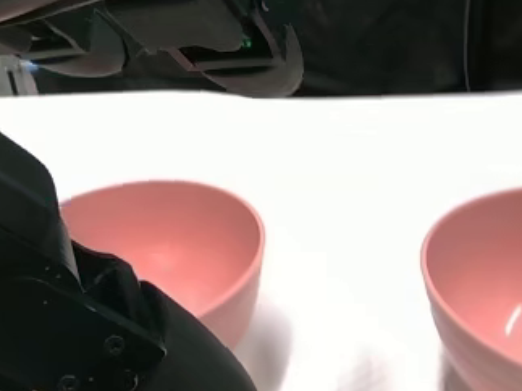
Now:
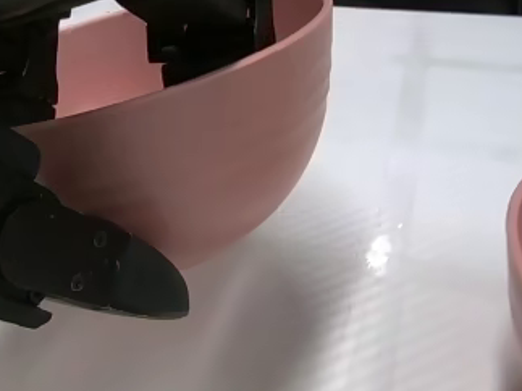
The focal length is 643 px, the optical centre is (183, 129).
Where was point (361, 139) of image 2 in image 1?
[335, 208]
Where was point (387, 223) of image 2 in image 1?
[358, 268]
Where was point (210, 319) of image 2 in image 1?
[241, 346]
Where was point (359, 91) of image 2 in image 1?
[331, 169]
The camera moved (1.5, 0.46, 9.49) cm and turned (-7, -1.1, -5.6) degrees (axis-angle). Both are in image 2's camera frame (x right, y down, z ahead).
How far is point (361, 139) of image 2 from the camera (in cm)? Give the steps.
Match in image 1: (335, 208)
Lens distortion: small
With the camera's turn undone = (335, 208) rotated by (7, 1.1, 5.6) degrees = (342, 144)
Disparity in x = 342 - 361 = -19 px
Pixels from centre = 342 - 183 = 159 px
Depth = (focal length * move right - pixels from centre * move ahead) / disparity = (643 * 1.5 - 159 * 9.49) / (-19) = (964.5 - 1508.91) / (-19) = -544.41 / (-19) = 28.7 cm
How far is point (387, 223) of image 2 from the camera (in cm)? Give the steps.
Match in image 1: (358, 268)
Lens distortion: small
With the camera's turn undone = (358, 268) rotated by (7, 1.1, 5.6) degrees = (357, 205)
Disparity in x = 357 - 387 = -30 px
Pixels from centre = 357 - 183 = 174 px
Depth = (focal length * move right - pixels from centre * move ahead) / disparity = (643 * 1.5 - 174 * 9.49) / (-30) = (964.5 - 1651.26) / (-30) = -686.76 / (-30) = 22.9 cm
